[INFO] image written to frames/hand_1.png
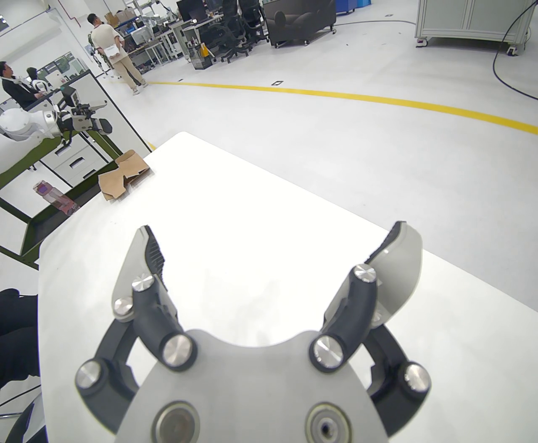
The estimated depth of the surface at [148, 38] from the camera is 344.2 cm.
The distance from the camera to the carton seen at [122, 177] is 57.9 cm.
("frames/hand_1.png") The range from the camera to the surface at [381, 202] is 100.9 cm.
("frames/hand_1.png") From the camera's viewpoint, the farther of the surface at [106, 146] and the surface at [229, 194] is the surface at [106, 146].
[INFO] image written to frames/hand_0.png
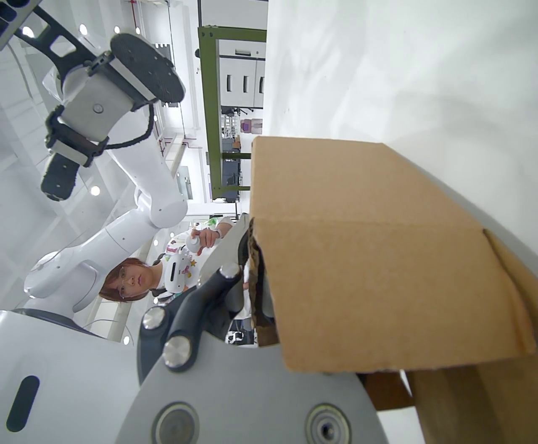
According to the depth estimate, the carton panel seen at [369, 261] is 5.9 cm from the camera.
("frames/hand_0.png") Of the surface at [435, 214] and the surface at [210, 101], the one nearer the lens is the surface at [435, 214].
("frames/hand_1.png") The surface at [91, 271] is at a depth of 42.2 cm.
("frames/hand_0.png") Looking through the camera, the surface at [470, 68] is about 6.7 cm away.
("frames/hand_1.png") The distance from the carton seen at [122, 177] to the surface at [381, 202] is 111.5 cm.
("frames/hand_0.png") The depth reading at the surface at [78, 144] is 16.8 cm.
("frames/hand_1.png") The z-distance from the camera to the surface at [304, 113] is 176.1 cm.
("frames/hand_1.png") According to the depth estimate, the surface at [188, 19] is 293.5 cm from the camera.
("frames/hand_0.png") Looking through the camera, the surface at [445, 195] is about 7.5 cm away.
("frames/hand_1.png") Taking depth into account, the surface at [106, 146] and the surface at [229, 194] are 71.1 cm apart.
